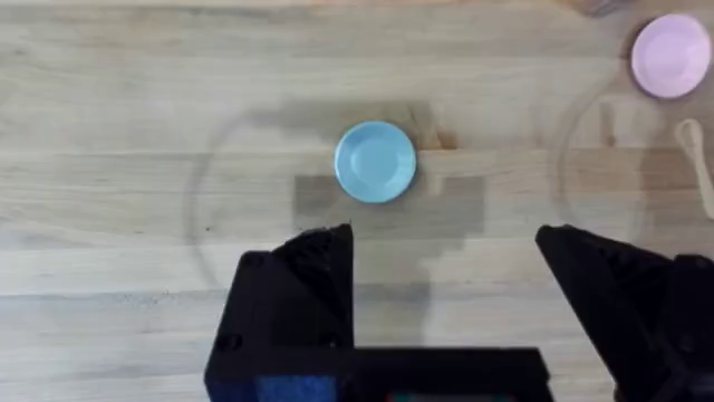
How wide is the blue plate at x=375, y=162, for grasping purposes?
8.1 cm wide.
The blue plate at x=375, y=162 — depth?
40.2 cm or so.
